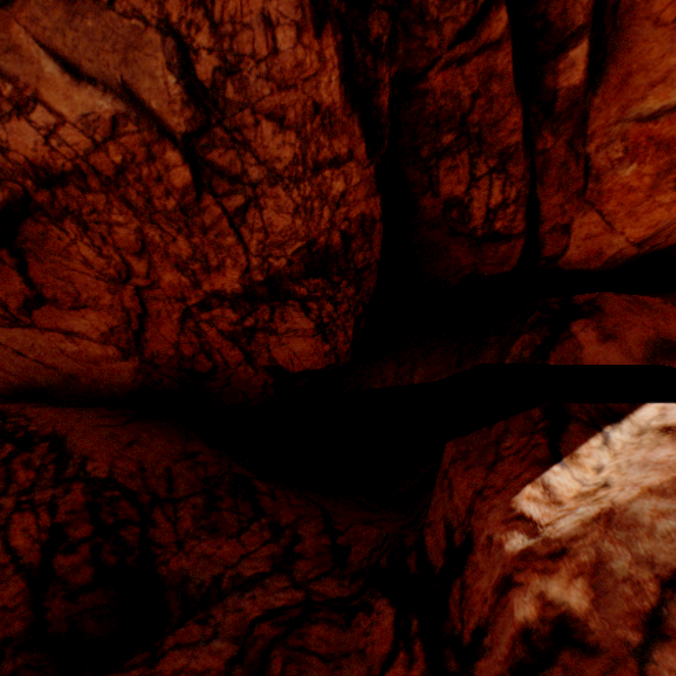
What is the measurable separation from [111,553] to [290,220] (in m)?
4.98

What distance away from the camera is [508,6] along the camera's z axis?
16.5ft

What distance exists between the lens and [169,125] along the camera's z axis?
5.92 meters

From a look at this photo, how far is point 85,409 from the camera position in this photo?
8.25 m

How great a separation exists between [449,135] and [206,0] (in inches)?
136

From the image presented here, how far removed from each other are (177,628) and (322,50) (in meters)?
6.90

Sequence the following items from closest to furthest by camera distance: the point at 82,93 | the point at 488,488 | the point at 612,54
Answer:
1. the point at 488,488
2. the point at 612,54
3. the point at 82,93

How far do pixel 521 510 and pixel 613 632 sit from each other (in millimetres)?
1050

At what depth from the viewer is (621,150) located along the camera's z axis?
19.2 ft

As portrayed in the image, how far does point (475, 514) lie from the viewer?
4.39m

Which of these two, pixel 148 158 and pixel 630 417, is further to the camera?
pixel 148 158

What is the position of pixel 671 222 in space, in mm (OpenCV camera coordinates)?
(5246, -1818, 6411)

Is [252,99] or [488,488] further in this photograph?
[252,99]

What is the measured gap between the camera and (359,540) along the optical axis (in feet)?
19.2

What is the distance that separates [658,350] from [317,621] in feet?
17.8

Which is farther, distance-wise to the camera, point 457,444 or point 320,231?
point 320,231

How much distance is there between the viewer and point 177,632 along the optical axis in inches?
201

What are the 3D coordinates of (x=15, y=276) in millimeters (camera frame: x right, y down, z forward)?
(-5346, -1065, 7731)

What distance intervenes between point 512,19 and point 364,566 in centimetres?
697

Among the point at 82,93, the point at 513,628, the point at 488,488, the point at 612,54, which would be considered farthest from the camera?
the point at 82,93

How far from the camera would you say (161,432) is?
816cm

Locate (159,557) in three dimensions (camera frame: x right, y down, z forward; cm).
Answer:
(-225, 278, 599)

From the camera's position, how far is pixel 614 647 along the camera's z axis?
3.15m
